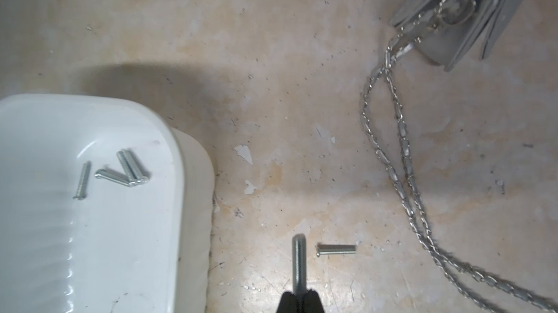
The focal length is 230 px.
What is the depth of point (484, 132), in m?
0.177
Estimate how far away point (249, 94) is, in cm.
20.0
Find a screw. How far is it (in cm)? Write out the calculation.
Location: (81, 193)
Endpoints: (78, 200), (90, 162)
Apparent span = sqrt((90 - 78)^2 + (200 - 162)^2) = 40 px
Real span: about 3.6 cm
Distance from the camera = focal length * real span / apparent span = 230 * 3.6 / 40 = 20.7 cm
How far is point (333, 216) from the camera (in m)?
0.191
